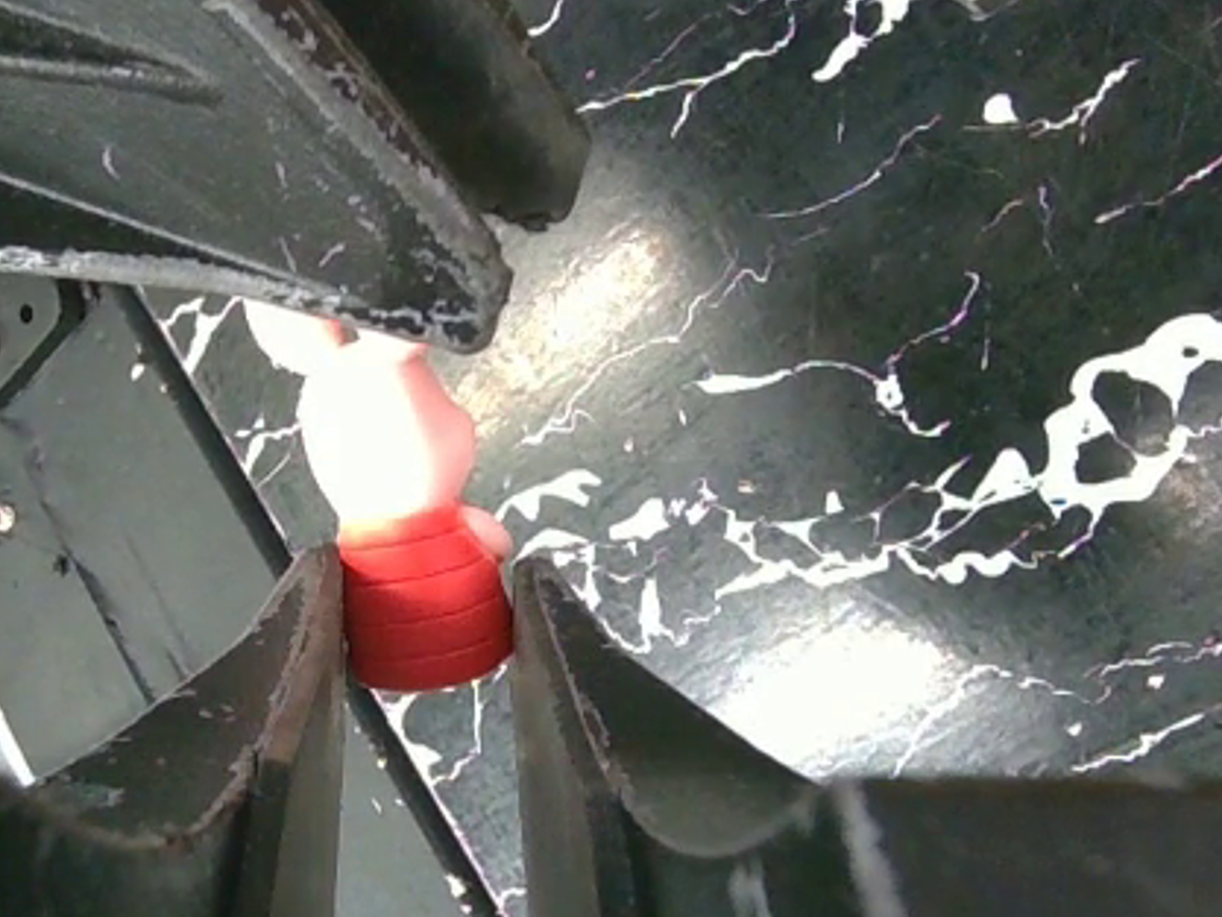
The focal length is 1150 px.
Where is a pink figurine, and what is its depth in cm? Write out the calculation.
Location: (385, 435)
Edge pixels: (330, 501), (473, 459)
Span in pixels = sqrt((473 - 330)^2 + (501 - 459)^2) = 149 px
Real span: about 1.8 cm
Distance from the camera = focal length * real span / span in pixels = 1150 * 1.8 / 149 = 13.9 cm
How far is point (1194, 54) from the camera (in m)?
0.203
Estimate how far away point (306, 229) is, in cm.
11.3
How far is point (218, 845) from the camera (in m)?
0.062
